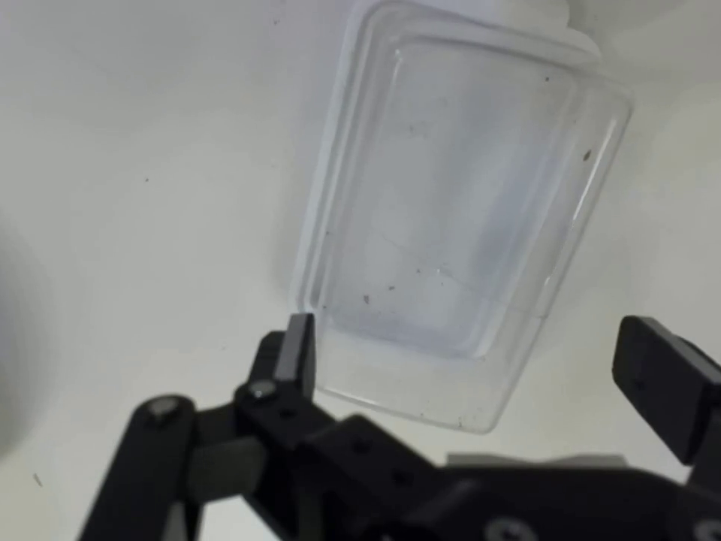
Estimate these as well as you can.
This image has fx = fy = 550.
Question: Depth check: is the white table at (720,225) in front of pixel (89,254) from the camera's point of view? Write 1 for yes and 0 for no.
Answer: 1

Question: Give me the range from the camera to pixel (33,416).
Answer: 0.345 metres

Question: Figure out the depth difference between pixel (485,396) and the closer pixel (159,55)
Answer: 0.060 metres

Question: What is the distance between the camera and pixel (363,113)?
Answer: 0.242 metres

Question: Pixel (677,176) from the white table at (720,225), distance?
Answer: 0.033 metres

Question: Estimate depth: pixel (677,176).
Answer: 0.243 metres

